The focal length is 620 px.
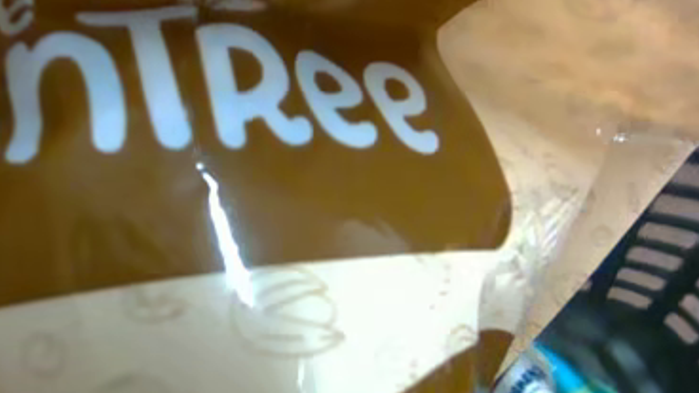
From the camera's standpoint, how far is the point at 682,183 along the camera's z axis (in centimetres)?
26.3

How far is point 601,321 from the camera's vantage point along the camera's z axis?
1.215 ft

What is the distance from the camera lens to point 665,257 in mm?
307

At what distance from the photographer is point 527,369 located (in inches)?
12.41

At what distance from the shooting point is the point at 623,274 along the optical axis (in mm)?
334

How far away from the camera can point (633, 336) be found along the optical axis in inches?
14.32

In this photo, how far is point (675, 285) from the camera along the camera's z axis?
31.9cm
